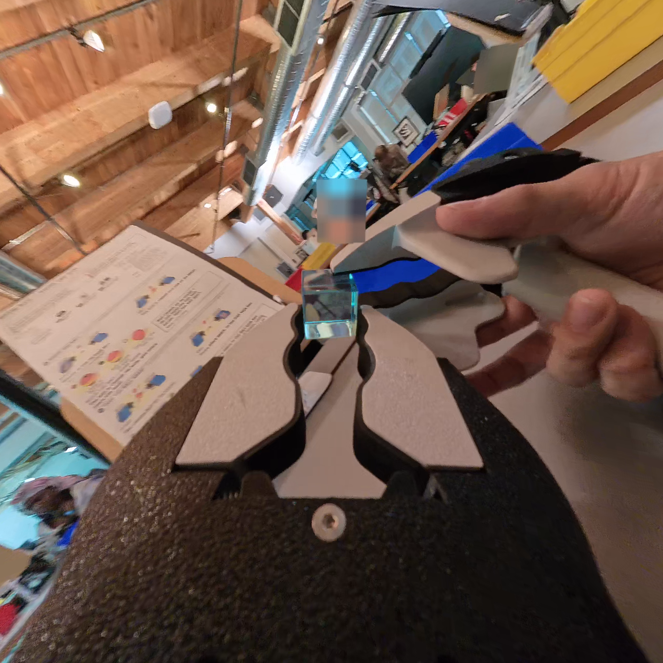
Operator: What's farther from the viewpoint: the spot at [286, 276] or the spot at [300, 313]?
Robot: the spot at [286, 276]
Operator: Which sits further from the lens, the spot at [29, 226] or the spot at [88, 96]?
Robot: the spot at [29, 226]
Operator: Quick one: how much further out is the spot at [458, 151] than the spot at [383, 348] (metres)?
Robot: ~4.65 meters
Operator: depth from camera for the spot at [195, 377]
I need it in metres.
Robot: ~0.08 meters
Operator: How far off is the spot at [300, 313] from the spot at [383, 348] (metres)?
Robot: ~0.04 meters
